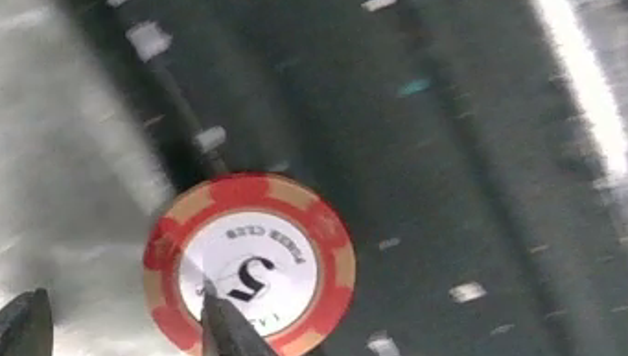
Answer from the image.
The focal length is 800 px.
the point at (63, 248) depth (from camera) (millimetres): 143
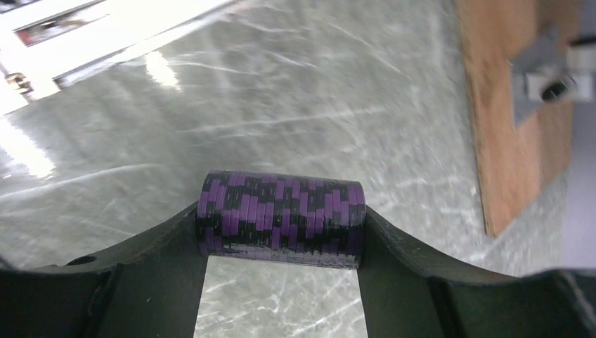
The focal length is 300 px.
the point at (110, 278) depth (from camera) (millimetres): 61
